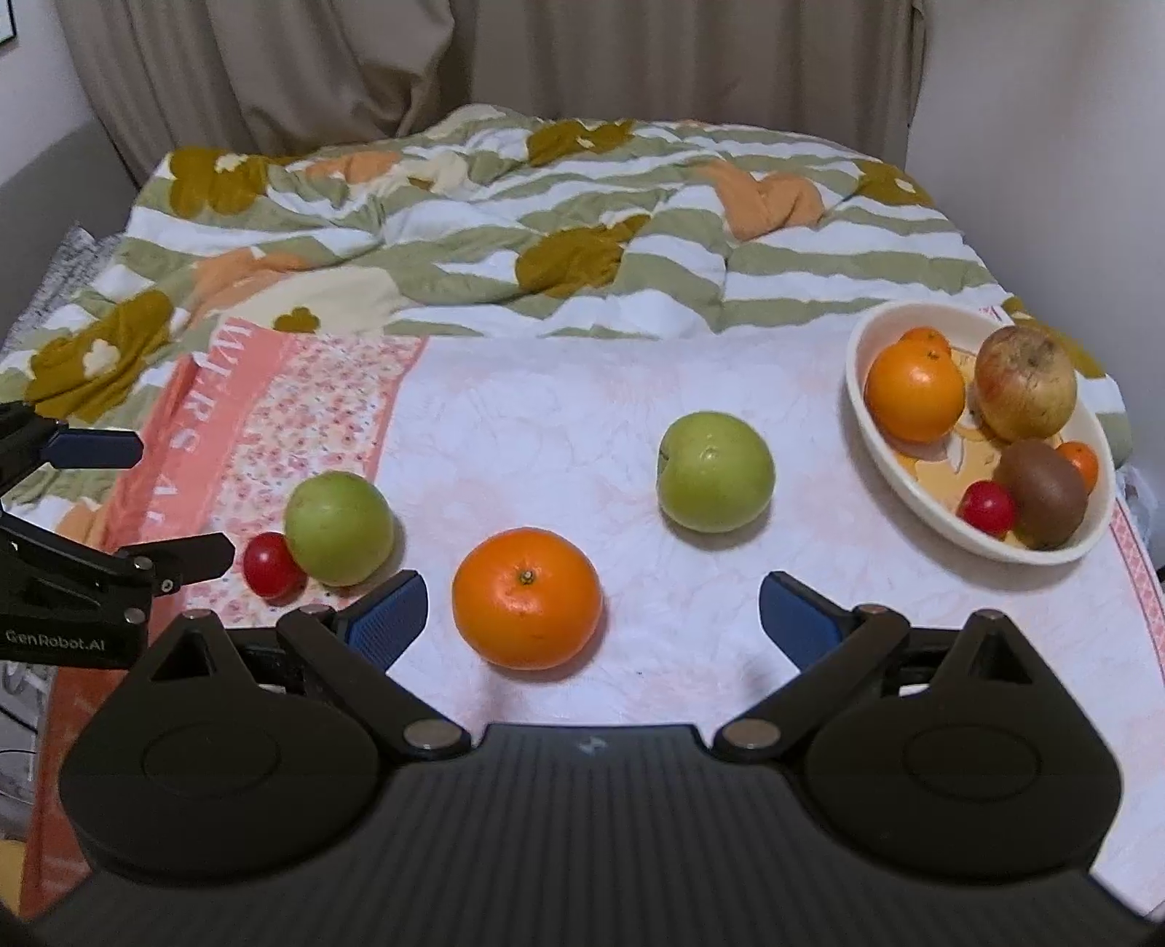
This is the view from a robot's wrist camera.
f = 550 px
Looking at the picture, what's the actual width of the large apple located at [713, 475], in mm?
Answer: 52
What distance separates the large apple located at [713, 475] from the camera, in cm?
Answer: 22.4
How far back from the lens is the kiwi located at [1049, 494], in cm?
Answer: 20.5
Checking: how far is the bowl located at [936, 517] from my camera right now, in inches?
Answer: 8.4
